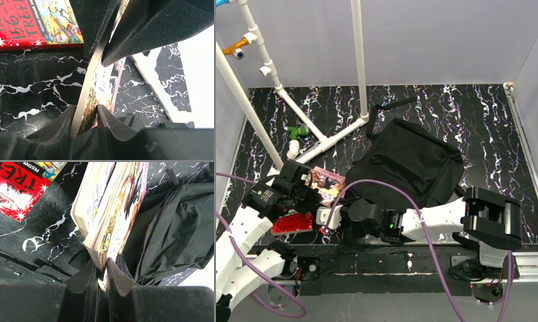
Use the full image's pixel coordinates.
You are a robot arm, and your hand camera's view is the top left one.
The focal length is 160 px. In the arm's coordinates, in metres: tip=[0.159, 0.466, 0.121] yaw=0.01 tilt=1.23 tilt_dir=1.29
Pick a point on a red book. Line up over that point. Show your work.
Red book: pixel (29, 21)
Where the gripper would land: (43, 113)
Error right in the image ≈ -0.039 m
Error up in the image ≈ 0.120 m
Image right, in the arm's axes = (cos(yaw), sin(yaw)) = (cos(0.01), sin(0.01)) = (1.000, 0.010)
Image up, in the arm's axes = (-sin(yaw), cos(yaw)) = (-0.010, 1.000)
Move = error right · image right + error up · image up = -0.039 · (1.000, 0.010) + 0.120 · (-0.010, 1.000) = (-0.040, 0.120) m
Goal = tip + move = (0.159, 0.466) + (-0.040, 0.120) = (0.119, 0.586) m
Distance to move = √((-0.040)² + 0.120²) = 0.126 m
Lined up already (within 0.02 m)? 0.126 ≥ 0.02, so no
